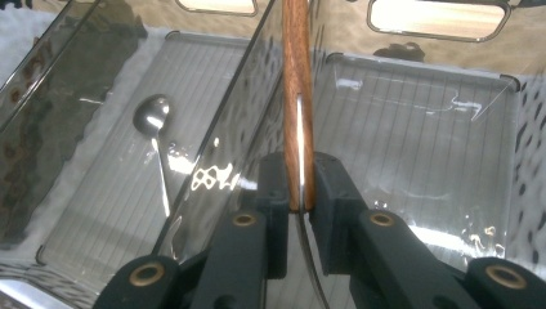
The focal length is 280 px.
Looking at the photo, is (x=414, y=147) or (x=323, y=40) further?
(x=323, y=40)

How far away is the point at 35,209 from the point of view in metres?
0.239

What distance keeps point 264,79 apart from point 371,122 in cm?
9.1

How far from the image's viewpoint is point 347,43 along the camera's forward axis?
0.242 m

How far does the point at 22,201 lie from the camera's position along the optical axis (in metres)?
0.228

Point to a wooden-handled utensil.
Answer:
[296, 77]

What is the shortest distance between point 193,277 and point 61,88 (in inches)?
9.58

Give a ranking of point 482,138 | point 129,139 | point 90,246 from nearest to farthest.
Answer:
point 482,138 < point 90,246 < point 129,139

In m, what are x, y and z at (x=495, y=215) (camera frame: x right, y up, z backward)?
(0.144, -0.040, -0.180)

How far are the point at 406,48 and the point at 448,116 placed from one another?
0.063 meters

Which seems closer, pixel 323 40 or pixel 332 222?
pixel 332 222

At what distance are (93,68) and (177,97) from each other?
75mm

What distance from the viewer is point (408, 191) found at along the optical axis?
0.643 feet

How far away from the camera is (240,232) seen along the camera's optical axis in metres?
0.063

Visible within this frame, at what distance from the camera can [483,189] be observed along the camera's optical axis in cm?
18.7

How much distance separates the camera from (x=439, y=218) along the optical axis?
7.30 inches

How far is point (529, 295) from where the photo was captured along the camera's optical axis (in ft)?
0.159

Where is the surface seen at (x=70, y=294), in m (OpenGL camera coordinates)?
(-0.141, -0.098, -0.194)
